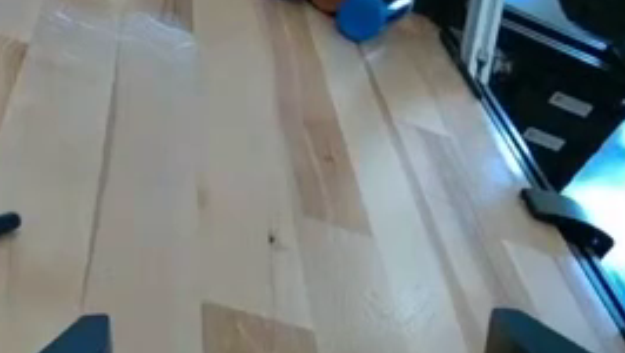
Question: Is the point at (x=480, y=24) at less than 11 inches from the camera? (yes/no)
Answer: No.

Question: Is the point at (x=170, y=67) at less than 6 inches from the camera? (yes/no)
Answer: No.

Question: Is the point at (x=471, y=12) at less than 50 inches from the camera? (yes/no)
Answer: Yes.

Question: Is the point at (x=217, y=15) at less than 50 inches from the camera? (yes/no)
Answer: Yes.

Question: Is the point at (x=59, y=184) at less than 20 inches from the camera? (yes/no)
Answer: Yes.

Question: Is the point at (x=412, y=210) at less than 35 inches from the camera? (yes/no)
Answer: Yes.

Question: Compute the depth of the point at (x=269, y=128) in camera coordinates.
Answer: About 16 inches.

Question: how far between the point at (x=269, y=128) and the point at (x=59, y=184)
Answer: About 6 inches.

